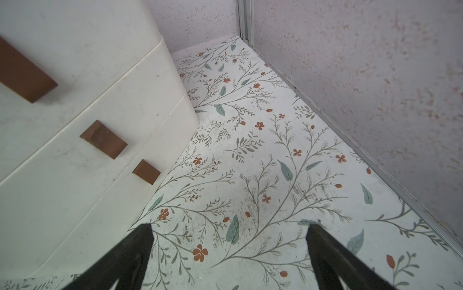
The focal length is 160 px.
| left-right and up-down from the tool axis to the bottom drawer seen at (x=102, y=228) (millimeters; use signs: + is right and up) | -161, -93 |
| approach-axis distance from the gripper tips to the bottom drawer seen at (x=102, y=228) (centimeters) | 7.1 |
